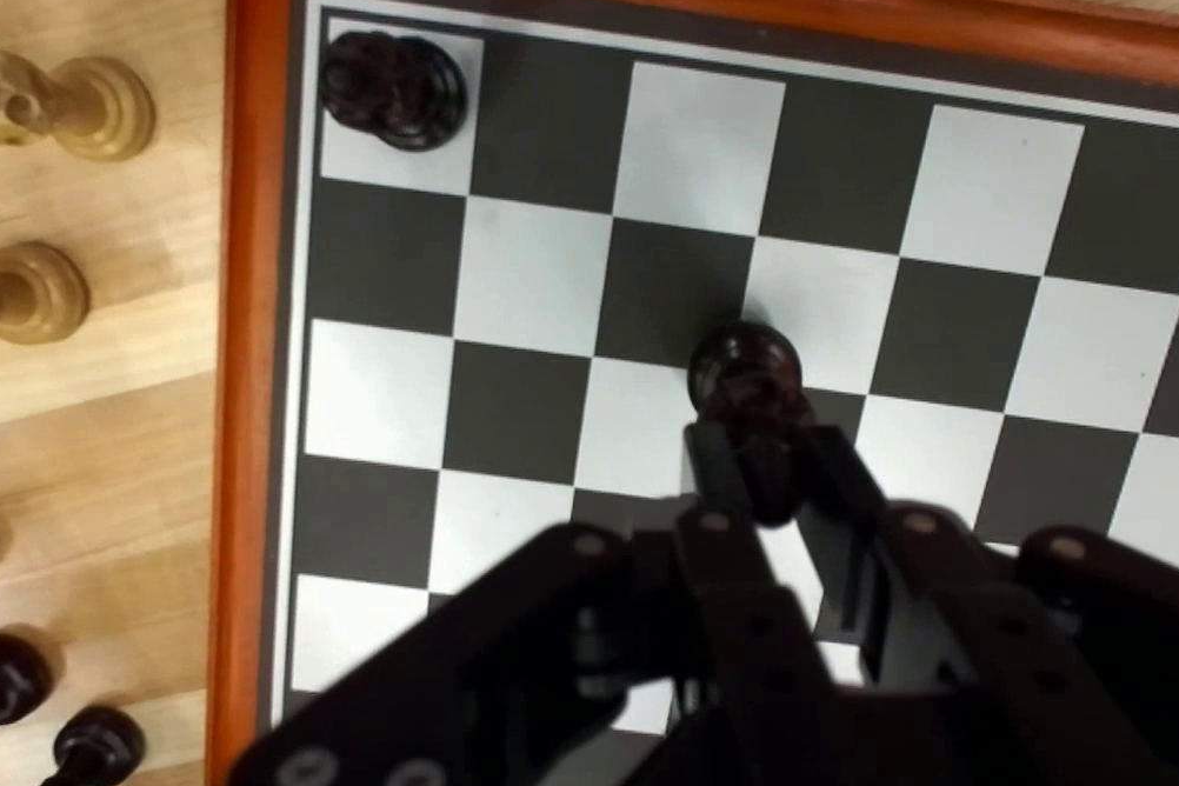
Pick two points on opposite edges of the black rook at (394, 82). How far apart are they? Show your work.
True size ~ 2.2 cm
Endpoints: (385, 143), (401, 37)
Size in the image = sqrt((401 - 385)**2 + (143 - 37)**2) = 107 px
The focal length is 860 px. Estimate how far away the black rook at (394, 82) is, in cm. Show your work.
Distance = focal length * true size / size in the image = 860 * 2.2 / 107 = 17.7 cm
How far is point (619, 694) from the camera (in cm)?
12.3
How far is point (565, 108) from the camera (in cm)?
22.8
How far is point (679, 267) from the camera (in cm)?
23.9
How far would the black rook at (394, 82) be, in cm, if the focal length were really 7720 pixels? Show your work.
Distance = focal length * true size / size in the image = 7720 * 2.2 / 107 = 158.7 cm
